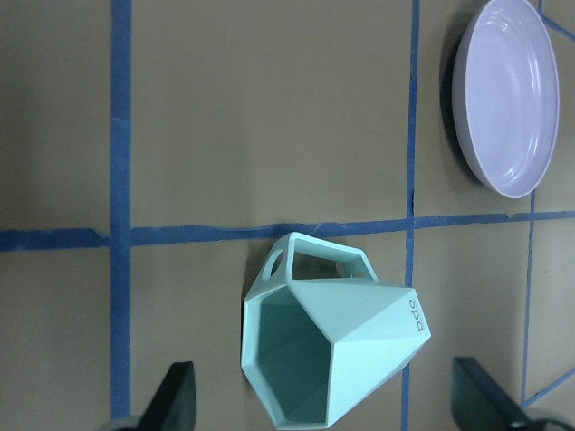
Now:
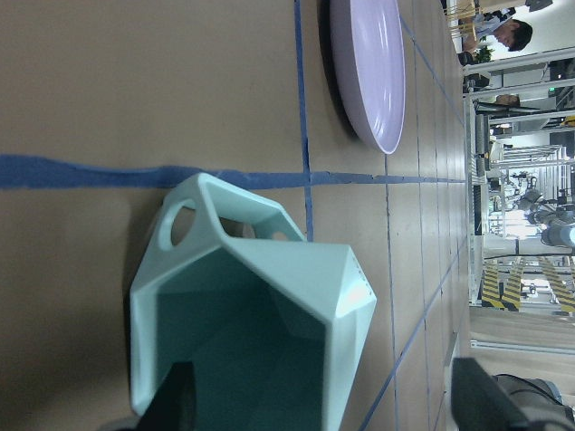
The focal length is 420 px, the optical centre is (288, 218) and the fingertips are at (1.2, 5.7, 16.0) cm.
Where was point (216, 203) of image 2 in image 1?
[308, 249]
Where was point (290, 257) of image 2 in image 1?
[334, 297]
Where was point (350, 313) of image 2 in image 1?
[375, 343]
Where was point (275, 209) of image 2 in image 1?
[356, 254]
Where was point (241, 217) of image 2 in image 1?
[332, 258]
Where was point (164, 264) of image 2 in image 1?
[260, 288]
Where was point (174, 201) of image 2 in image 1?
[276, 248]
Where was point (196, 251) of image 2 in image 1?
[275, 284]
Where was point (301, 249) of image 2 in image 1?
[350, 291]
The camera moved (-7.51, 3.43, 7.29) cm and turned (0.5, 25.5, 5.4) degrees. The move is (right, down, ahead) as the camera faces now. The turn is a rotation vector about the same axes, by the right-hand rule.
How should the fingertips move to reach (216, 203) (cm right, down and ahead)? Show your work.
In image 1: (308, 249)
Lens distortion: small
Corrected for the turn = (308, 249) rotated by (-0.5, -25.5, -5.4) degrees = (115, 263)
Disparity in x = 115 − 216 = -101 px
Pixels from centre = 115 − 288 = -173 px
Depth = (focal length × move right − pixels from centre × move ahead) ÷ disparity = (420 × (-7.51) − (-173) × 7.29) ÷ (-101) = (-3154.2 − (-1261.17)) ÷ (-101) = -1893.03 ÷ (-101) = 18.7 cm
Right of the camera = (x − centre x) × depth ÷ focal length = (216 − 288) × 18.7 ÷ 420 = -3.2 cm
Down from the camera = (y − centre y) × depth ÷ focal length = (203 − 218) × 18.7 ÷ 420 = -0.7 cm
From the fingertips = (right, down, depth) − fingertips = (-3.2, -0.7, 18.7) − (1.2, 5.7, 16.0) = (-4.4, -6.4, 2.7) cm
Between the fingers? no
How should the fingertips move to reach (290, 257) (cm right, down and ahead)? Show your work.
In image 1: (334, 297)
Lens distortion: small
Corrected for the turn = (334, 297) rotated by (-0.5, -25.5, -5.4) degrees = (150, 309)
Disparity in x = 150 − 290 = -140 px
Pixels from centre = 150 − 288 = -138 px
Depth = (focal length × move right − pixels from centre × move ahead) ÷ disparity = (420 × (-7.51) − (-138) × 7.29) ÷ (-140) = (-3154.2 − (-1006.02)) ÷ (-140) = -2148.18 ÷ (-140) = 15.3 cm
Right of the camera = (x − centre x) × depth ÷ focal length = (290 − 288) × 15.3 ÷ 420 = 0.1 cm
Down from the camera = (y − centre y) × depth ÷ focal length = (257 − 218) × 15.3 ÷ 420 = 1.4 cm
From the fingertips = (right, down, depth) − fingertips = (0.1, 1.4, 15.3) − (1.2, 5.7, 16.0) = (-1.1, -4.3, -0.7) cm
Between the fingers? no
